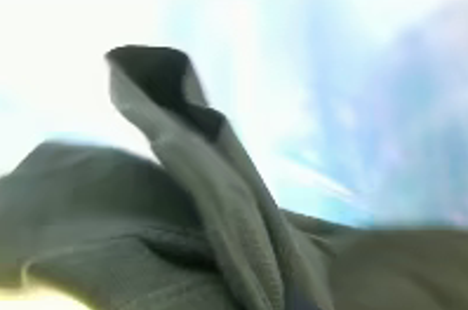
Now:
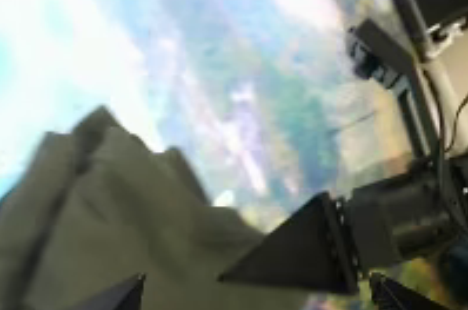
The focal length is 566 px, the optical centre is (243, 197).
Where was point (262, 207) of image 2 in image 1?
out of view
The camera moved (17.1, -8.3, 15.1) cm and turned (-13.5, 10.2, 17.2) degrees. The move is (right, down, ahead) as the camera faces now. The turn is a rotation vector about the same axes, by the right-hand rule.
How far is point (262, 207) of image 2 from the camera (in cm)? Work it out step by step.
Same point in image 1: out of view, so can't triangulate
Estimated depth ≈ 43.9 cm
